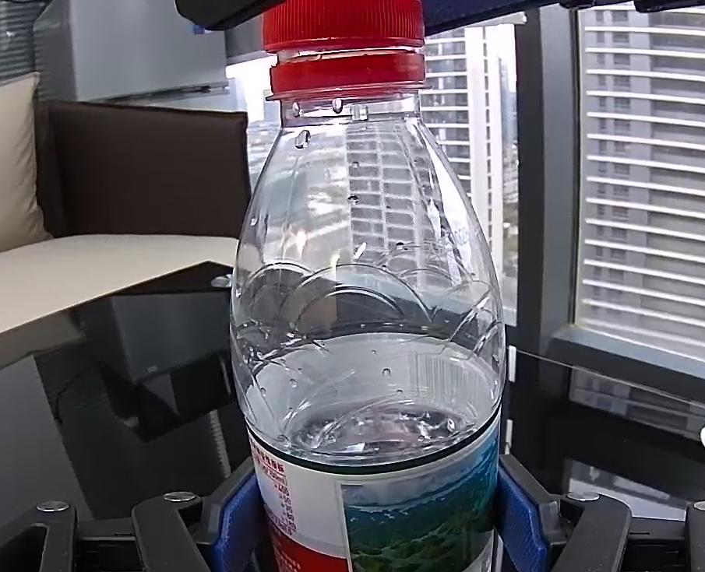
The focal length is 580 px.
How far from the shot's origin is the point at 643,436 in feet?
0.83

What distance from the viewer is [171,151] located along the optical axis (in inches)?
42.46

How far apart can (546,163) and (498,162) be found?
0.15m

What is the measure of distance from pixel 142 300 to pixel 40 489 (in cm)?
28.9

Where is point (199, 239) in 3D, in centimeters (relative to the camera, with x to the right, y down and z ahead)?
(-28.2, -8.7, 104.0)

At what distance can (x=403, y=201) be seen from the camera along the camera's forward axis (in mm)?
100

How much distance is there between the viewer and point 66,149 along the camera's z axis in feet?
4.27

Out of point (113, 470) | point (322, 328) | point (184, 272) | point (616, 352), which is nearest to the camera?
point (322, 328)

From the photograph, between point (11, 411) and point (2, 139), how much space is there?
1075mm

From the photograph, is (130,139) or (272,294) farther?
(130,139)

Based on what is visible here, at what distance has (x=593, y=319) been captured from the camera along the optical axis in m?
1.42

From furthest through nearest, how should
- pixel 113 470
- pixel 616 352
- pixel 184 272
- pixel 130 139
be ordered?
pixel 616 352
pixel 130 139
pixel 184 272
pixel 113 470

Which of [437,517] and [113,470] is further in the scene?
[113,470]

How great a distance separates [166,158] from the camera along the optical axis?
1.09m

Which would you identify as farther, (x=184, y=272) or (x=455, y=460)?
(x=184, y=272)

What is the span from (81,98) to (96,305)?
4.001ft

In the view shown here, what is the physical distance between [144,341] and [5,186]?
101.2 cm

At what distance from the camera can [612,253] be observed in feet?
4.34

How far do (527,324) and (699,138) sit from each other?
625 mm

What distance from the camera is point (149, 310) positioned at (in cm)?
49.9

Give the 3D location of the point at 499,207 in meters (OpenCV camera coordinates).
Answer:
(0.364, -0.199, 1.407)

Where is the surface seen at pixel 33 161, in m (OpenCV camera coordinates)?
(-0.769, -0.308, 1.221)

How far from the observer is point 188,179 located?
1.07 metres
